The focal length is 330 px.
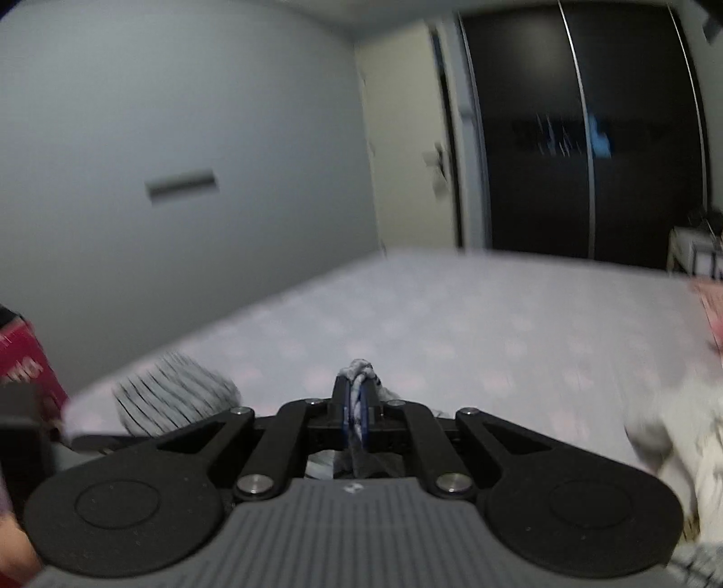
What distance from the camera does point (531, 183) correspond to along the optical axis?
2.054 m

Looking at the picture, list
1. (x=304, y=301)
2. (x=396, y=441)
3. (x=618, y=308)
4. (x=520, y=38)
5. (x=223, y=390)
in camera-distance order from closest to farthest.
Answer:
(x=396, y=441) < (x=223, y=390) < (x=618, y=308) < (x=304, y=301) < (x=520, y=38)

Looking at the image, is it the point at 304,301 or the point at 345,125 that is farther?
the point at 345,125

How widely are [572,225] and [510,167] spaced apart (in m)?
0.604

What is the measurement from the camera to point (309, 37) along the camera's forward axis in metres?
1.897

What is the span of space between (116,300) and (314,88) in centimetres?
187.7

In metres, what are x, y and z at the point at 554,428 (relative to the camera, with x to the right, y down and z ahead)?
(0.317, 0.199, 0.446)

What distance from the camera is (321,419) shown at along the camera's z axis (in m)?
0.097

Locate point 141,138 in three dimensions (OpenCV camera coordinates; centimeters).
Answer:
(-106.1, -81.4, 128.2)

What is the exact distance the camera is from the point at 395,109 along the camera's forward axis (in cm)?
236.2

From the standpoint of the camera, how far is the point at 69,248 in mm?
1132

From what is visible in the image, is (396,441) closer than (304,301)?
Yes

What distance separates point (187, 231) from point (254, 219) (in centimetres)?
44.4

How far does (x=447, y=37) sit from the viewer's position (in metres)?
1.887

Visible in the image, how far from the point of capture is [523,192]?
211.6 cm

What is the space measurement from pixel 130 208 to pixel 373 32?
7.689ft

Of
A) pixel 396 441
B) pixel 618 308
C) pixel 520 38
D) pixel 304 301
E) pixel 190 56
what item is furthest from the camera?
pixel 520 38

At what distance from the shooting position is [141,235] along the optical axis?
1.419 meters

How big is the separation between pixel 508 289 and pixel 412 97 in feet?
6.361

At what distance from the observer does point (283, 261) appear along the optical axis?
7.072ft

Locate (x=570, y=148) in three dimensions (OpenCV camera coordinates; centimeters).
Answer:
(144.7, -104.4, 177.5)

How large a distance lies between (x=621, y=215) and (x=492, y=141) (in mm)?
1067
